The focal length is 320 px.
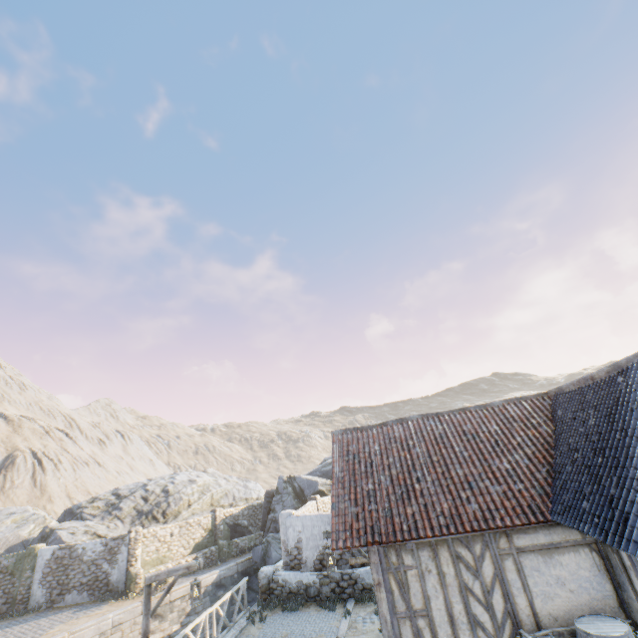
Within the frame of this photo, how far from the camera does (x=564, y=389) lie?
1003 cm

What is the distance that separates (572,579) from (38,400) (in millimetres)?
98647

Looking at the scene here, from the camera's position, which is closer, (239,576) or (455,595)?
(455,595)

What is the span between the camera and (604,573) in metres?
7.08

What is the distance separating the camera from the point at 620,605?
6.84m

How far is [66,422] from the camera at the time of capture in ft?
238

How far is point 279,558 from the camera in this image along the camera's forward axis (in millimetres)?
20031

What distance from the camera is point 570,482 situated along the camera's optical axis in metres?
7.45

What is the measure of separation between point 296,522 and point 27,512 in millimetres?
26060

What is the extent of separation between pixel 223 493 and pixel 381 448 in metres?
27.8

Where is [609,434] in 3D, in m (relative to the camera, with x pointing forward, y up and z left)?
(6.88, -2.48, -6.27)

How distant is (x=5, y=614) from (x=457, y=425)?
26.4 metres

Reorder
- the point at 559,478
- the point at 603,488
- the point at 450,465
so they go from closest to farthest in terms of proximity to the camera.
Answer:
the point at 603,488
the point at 559,478
the point at 450,465

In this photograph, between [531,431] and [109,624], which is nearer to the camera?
[531,431]

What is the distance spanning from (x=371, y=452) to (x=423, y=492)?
7.32ft

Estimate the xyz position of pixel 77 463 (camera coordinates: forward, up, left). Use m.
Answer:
(53.88, -24.33, 40.83)

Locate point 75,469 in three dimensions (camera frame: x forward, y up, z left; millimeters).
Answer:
(52031, -24471, 39755)

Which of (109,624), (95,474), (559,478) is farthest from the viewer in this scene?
(95,474)

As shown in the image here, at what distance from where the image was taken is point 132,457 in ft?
256

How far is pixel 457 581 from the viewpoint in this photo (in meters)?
7.57

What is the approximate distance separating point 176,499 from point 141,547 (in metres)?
9.14

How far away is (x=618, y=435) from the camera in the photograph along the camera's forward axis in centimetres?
655

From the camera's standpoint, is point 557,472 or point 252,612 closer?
point 557,472
